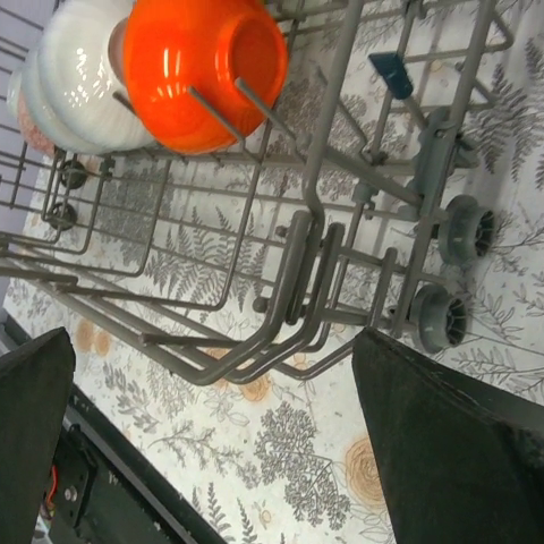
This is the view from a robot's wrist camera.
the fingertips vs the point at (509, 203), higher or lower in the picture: lower
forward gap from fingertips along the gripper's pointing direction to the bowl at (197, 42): 188 millimetres
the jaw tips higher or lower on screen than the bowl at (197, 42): lower
